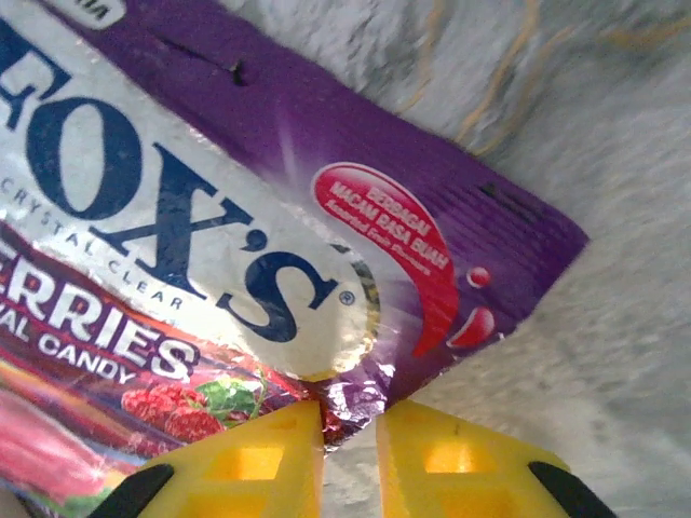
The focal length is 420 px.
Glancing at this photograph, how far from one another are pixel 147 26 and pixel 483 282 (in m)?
0.08

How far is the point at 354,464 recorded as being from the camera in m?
0.11

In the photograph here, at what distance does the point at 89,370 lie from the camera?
91 millimetres

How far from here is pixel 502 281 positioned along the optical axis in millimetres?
76

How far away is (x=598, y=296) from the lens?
7.2 cm

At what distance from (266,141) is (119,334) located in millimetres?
51

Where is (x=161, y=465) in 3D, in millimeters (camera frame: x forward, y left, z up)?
(64, 28, -31)

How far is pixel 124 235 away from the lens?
0.274 feet

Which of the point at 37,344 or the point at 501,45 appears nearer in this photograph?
the point at 501,45

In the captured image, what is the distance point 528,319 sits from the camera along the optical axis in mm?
78

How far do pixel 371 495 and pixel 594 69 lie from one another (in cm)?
10.6

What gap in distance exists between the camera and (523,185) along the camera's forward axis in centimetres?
7.2

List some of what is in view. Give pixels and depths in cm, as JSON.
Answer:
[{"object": "purple-pink packet", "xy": [217, 227], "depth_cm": 8.2}]

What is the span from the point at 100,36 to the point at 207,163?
1.27 inches

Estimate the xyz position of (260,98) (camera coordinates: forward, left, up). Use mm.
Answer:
(79, 16, 30)

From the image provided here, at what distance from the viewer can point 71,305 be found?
87 mm
